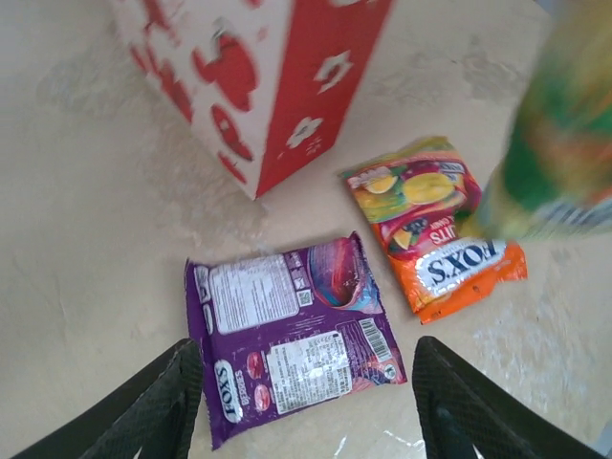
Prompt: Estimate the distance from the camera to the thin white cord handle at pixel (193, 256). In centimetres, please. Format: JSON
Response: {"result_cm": null}

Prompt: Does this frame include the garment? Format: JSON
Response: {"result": false}

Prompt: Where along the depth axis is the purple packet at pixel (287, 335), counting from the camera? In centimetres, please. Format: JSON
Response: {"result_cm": 27.7}

